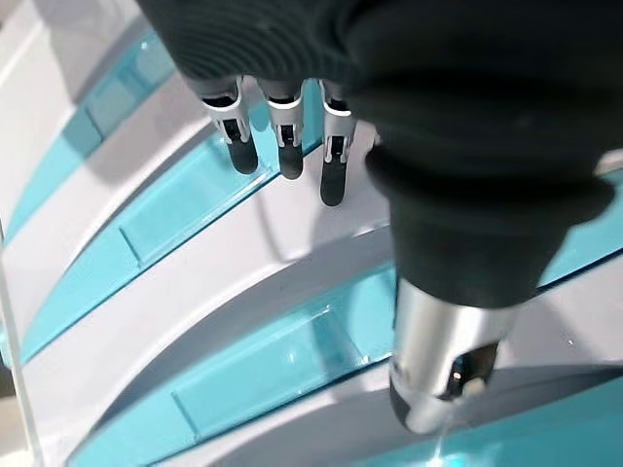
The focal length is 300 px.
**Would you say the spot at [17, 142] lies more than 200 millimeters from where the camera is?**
yes

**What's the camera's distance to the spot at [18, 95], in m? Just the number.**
0.285

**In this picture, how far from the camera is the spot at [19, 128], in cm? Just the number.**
27.4

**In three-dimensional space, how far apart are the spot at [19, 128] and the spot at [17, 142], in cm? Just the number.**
1.3

